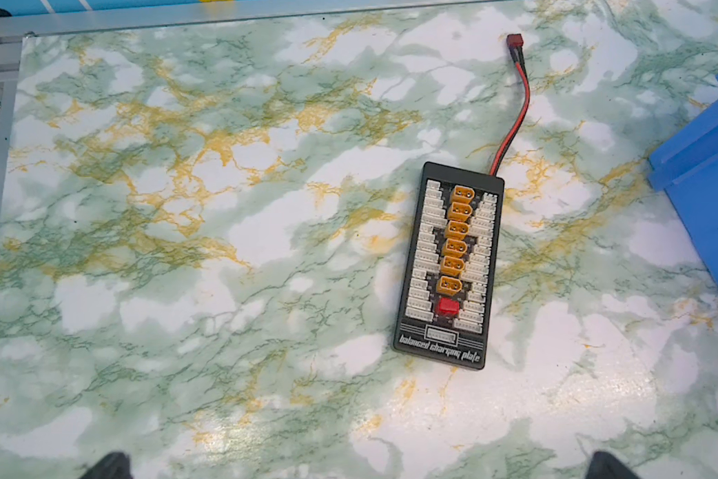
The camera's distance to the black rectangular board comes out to 0.336m.
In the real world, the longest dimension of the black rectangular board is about 0.141m.
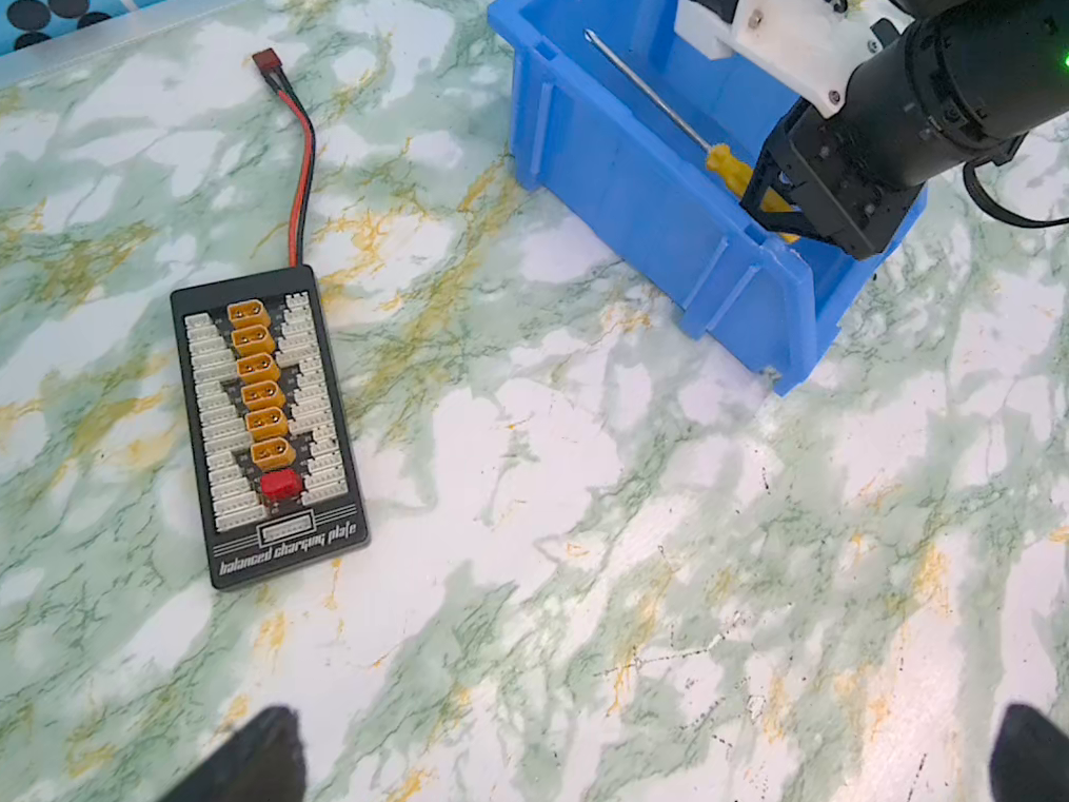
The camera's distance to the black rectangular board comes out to 0.332m.
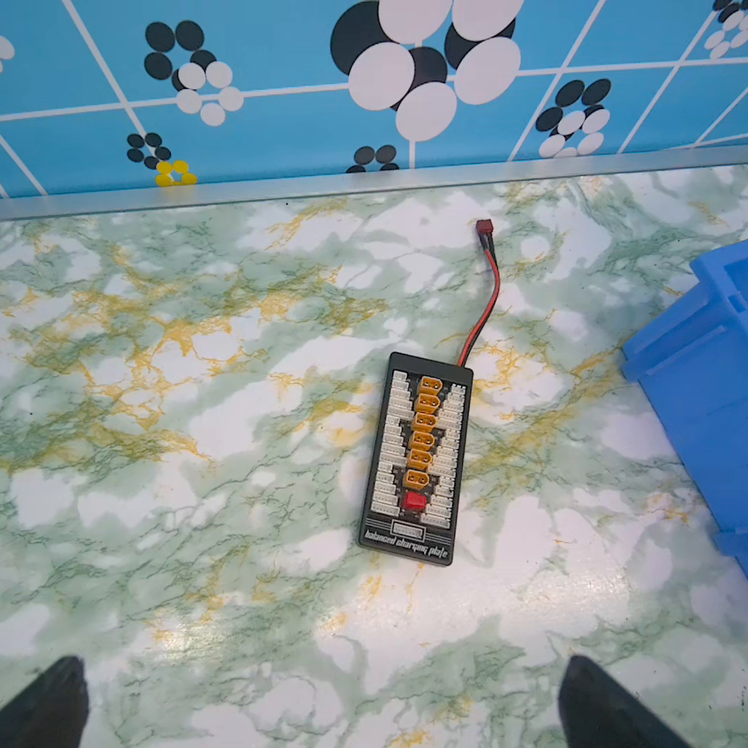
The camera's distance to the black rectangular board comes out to 0.343m.
